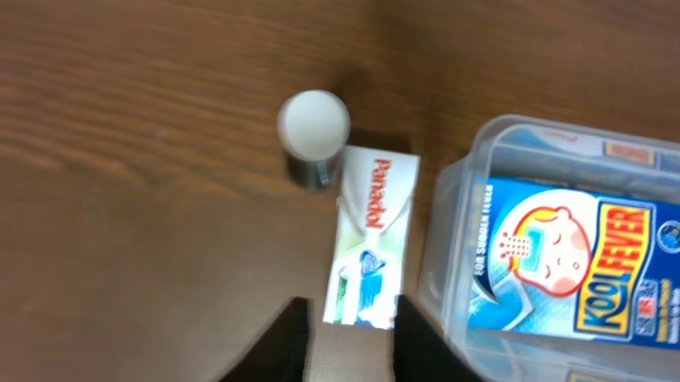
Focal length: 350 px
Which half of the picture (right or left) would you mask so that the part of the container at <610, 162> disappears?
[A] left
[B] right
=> [B]
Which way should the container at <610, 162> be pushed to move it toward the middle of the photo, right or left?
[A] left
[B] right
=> [A]
